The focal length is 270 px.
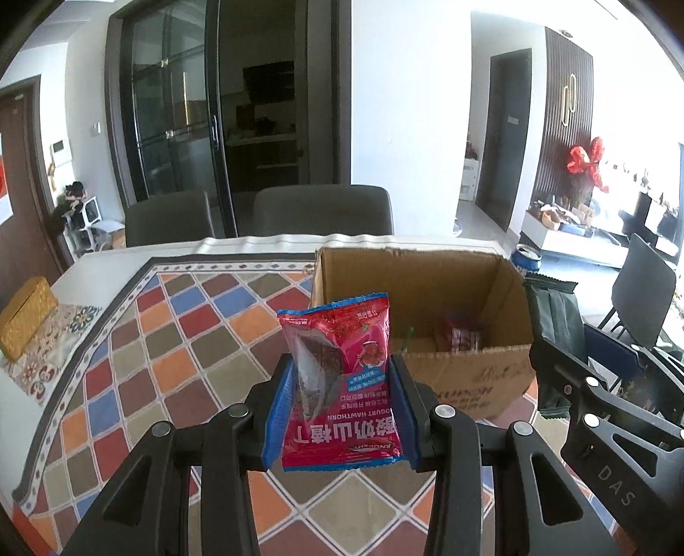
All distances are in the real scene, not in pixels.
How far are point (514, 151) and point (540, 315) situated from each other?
310.9cm

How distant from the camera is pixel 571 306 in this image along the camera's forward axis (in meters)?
0.120

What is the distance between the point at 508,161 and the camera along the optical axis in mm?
2426

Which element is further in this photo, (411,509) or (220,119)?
(220,119)

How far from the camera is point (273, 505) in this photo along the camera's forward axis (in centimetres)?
19.0

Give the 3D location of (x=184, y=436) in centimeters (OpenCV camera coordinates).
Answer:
(-5.0, 4.9, 6.3)

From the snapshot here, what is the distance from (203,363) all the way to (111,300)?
0.363 meters

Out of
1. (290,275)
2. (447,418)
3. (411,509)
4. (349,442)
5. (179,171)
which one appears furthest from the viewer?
(179,171)

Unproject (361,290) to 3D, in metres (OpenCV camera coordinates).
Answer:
(0.024, 0.015, 0.321)

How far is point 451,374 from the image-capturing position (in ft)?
0.623

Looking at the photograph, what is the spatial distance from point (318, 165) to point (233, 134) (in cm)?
230.3

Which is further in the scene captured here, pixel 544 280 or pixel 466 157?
pixel 466 157

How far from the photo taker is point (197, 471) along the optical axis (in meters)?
0.210

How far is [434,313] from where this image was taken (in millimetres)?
344

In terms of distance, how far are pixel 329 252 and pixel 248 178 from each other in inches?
129.38

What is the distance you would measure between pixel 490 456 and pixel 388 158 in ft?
4.473

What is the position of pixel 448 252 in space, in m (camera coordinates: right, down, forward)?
(0.123, -0.031, 0.294)

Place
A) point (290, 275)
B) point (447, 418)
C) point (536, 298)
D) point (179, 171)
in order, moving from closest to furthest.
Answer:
point (447, 418), point (536, 298), point (290, 275), point (179, 171)

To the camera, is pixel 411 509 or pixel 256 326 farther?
pixel 256 326

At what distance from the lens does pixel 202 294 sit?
473 millimetres

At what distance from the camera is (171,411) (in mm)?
268

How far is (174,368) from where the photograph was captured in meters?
0.326

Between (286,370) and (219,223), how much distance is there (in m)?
1.688
